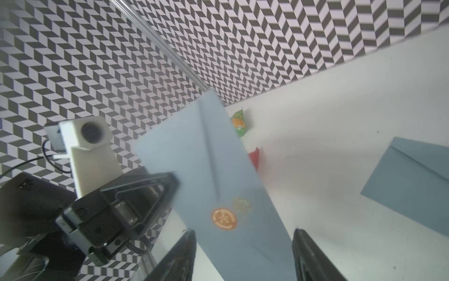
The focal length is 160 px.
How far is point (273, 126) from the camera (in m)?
0.484
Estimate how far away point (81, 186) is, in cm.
16.2
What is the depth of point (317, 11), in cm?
37.1
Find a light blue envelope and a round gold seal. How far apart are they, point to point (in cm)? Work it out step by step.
Light blue envelope: at (194, 145), depth ≈ 14.1 cm
Round gold seal: at (223, 216), depth ≈ 15.7 cm
Offset in the image plane ≈ 7.0 cm
Depth offset = 15.7 − 14.1 = 1.6 cm
Total distance = √(offset in the image plane² + depth offset²) = √(7.0² + 1.6²) = 7.2 cm
